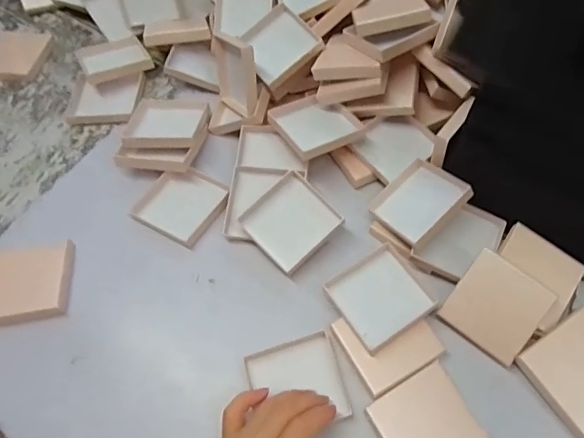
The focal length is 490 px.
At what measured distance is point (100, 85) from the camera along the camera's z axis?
639 mm

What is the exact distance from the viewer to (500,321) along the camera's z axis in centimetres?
39.7

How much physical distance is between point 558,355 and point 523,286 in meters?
0.063

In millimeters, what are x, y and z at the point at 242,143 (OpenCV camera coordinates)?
(-49, -82, 543)

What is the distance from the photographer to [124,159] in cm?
55.3

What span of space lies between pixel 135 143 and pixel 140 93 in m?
0.108

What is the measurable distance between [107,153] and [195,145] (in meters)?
0.111

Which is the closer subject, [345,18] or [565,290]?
[565,290]

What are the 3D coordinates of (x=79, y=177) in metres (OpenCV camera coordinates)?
(-0.224, -0.045, 0.573)

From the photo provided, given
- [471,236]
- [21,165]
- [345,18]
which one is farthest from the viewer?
[21,165]

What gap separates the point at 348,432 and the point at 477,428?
10.4 centimetres

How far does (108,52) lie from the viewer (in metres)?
0.661

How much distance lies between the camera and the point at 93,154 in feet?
1.934

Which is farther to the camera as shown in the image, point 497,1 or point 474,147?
point 474,147

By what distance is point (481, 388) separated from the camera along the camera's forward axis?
0.385m

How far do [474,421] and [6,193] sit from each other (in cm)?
52.2

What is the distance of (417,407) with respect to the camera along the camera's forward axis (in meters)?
0.386

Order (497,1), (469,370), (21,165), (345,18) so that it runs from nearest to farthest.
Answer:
(497,1) → (469,370) → (345,18) → (21,165)

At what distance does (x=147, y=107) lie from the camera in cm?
59.5

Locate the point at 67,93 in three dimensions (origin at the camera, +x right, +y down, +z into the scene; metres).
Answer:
(-0.262, -0.151, 0.634)

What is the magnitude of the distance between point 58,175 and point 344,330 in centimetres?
36.6

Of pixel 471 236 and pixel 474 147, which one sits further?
pixel 471 236

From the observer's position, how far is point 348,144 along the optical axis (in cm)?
51.4
